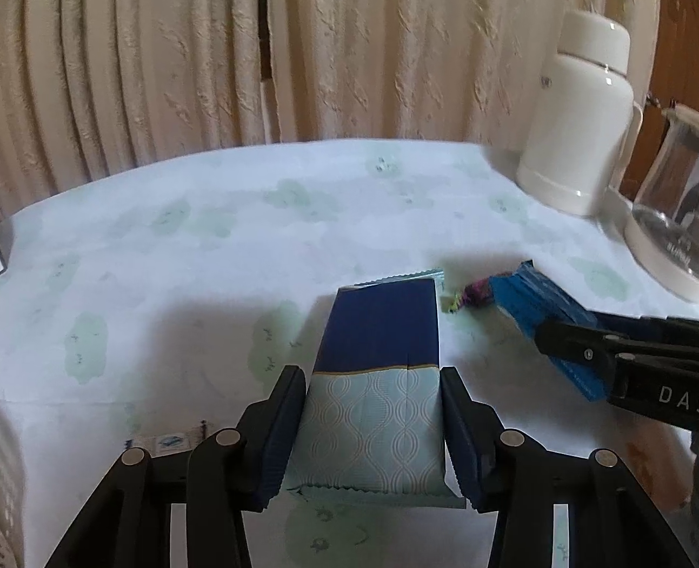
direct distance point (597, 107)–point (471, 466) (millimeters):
369
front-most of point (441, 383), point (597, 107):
point (441, 383)
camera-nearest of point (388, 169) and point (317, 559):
point (317, 559)
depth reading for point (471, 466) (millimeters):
68
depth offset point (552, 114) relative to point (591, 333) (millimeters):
160
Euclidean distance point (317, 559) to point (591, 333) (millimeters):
158
